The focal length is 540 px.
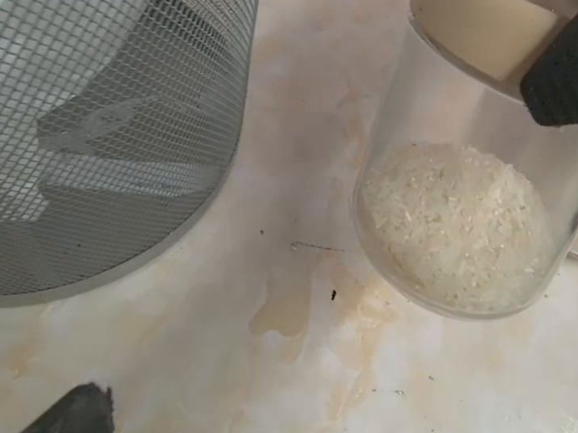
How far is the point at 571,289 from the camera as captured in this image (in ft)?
1.04

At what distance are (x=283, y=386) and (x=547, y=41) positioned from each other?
206 millimetres

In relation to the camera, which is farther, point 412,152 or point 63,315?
point 63,315

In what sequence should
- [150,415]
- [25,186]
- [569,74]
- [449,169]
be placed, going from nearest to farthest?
[569,74] → [449,169] → [25,186] → [150,415]

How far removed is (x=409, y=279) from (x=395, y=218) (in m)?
0.02

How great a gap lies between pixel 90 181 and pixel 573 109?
0.609 feet

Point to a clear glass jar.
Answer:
(461,184)

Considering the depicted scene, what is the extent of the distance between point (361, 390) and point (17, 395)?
15.5cm

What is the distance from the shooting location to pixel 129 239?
11.16 inches

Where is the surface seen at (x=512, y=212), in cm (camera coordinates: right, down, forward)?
(6.8, -0.1, 15.7)

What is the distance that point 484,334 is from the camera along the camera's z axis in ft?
0.98

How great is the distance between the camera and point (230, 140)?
0.966 ft

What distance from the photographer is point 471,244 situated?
0.17m

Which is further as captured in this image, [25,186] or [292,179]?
[292,179]

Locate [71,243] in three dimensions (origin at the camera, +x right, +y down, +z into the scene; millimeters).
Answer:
(-95, 9, 261)

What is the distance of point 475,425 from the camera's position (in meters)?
0.28

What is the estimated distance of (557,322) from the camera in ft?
1.01

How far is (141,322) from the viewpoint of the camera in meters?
0.29
